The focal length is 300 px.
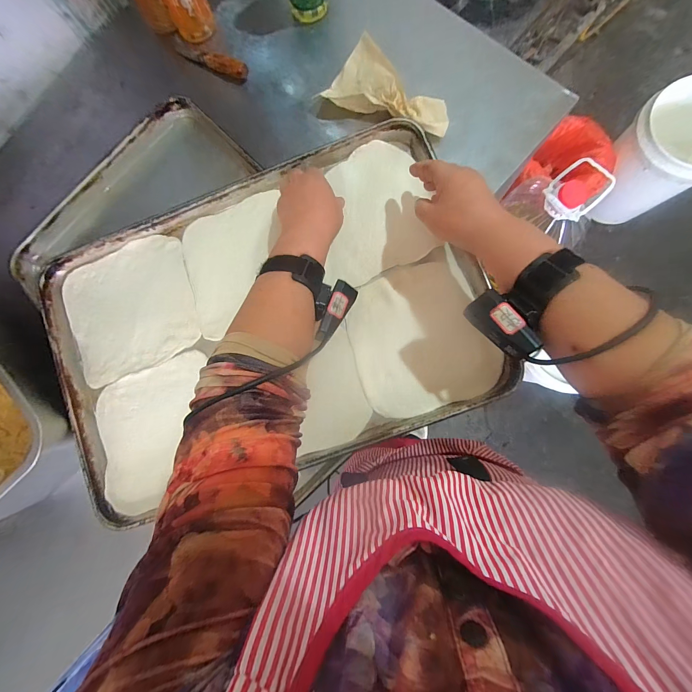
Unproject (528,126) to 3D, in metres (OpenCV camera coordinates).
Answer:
(0.299, -0.361, 0.494)

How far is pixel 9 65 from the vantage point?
58.7cm

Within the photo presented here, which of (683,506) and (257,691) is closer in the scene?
(257,691)

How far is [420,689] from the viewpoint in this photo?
13.9 cm

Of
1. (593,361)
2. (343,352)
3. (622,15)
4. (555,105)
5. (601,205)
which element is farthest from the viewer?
(622,15)

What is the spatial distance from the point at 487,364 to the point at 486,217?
0.623 ft

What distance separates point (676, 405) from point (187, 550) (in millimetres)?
327

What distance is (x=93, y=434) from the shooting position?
43.7cm

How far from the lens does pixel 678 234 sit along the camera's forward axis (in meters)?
1.244

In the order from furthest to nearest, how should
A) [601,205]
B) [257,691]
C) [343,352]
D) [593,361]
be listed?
[601,205]
[343,352]
[593,361]
[257,691]

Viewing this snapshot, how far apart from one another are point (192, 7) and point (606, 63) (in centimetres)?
173.1

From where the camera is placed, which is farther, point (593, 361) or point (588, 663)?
point (593, 361)

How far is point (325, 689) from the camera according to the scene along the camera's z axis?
0.142 meters

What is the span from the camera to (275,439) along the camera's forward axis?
241 mm

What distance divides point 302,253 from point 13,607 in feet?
2.801

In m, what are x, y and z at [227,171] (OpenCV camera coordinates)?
(-0.199, -0.293, 0.506)

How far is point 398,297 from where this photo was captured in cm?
41.3

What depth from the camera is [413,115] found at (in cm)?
49.1

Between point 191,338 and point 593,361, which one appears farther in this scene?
point 191,338

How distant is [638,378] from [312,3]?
74.3cm

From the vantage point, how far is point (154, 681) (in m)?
0.133

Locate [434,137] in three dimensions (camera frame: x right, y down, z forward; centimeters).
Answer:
(14.8, -34.7, 50.2)

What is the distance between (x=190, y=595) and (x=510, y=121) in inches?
27.52
